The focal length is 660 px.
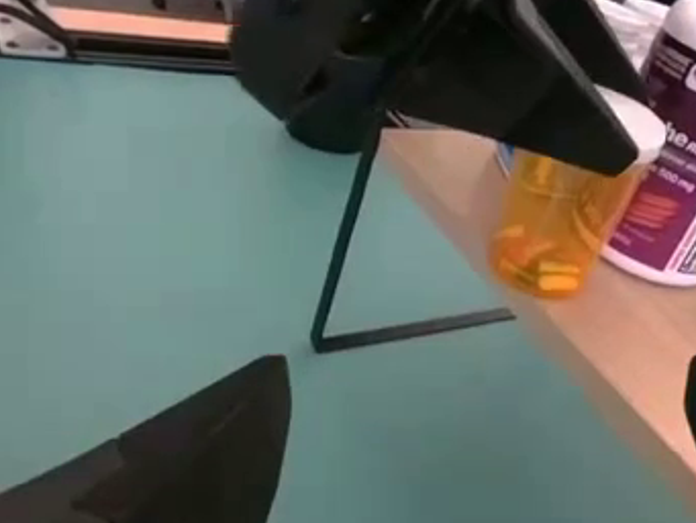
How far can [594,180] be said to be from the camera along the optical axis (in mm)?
216

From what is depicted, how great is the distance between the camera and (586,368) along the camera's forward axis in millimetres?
205

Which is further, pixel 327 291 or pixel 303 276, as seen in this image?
pixel 303 276

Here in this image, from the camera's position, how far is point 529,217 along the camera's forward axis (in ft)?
0.777

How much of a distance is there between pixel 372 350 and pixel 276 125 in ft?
0.936

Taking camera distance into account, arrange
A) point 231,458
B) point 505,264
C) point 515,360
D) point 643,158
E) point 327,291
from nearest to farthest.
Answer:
1. point 231,458
2. point 643,158
3. point 505,264
4. point 327,291
5. point 515,360

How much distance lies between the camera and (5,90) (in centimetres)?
54.0

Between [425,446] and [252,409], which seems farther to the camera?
[425,446]

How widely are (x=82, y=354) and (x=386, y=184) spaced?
29.8 centimetres

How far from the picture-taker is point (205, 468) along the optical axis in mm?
77

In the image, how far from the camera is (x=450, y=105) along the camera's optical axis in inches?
7.38

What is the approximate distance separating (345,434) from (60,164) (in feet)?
0.935

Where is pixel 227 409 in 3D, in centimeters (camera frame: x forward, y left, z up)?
(8.5, 1.5, -1.9)

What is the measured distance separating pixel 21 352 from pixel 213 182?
0.203 m

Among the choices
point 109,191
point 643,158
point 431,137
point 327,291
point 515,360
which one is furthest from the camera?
point 109,191

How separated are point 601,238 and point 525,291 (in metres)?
0.033

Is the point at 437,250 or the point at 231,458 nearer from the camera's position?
the point at 231,458

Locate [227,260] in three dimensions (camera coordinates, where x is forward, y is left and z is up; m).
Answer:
(0.439, 0.076, 0.001)

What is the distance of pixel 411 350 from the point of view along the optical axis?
40.8 cm

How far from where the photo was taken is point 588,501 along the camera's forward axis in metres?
0.340

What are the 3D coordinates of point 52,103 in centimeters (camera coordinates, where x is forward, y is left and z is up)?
(54.3, 22.9, 12.4)

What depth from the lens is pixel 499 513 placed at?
1.059 feet

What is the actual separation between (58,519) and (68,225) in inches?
15.76
